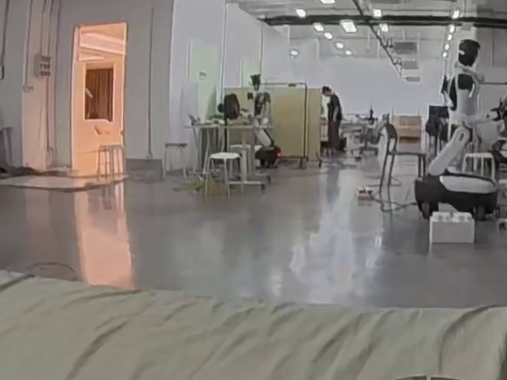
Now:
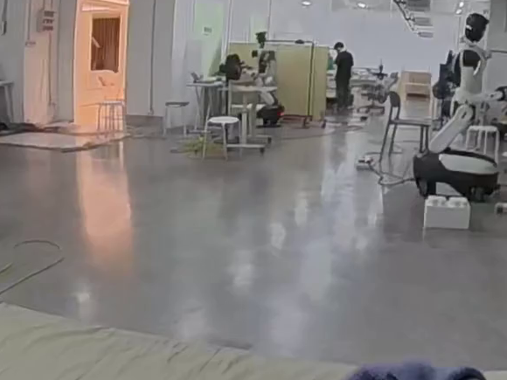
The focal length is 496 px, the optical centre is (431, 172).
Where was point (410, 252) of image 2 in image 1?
[419, 263]
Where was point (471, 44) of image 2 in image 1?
[464, 68]
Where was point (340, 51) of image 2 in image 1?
[330, 98]
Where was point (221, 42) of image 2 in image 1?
[216, 86]
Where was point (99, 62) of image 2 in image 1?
[93, 112]
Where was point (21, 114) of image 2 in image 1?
[20, 158]
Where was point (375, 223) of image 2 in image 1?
[381, 244]
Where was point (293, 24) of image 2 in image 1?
[284, 71]
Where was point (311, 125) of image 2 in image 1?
[307, 165]
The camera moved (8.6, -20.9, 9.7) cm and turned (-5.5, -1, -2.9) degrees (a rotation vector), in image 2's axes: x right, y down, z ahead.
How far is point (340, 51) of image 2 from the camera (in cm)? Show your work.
Match in image 1: (330, 98)
Lens distortion: small
Without the rotation = (330, 98) rotated by (5.5, 1, 2.9) degrees = (342, 44)
Shift in y = 44 - 51 = -7 px, too small to triangulate
Depth: about 693.2 cm
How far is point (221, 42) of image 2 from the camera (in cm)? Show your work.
Match in image 1: (216, 86)
Lens distortion: too large to triangulate
Depth: about 723.3 cm
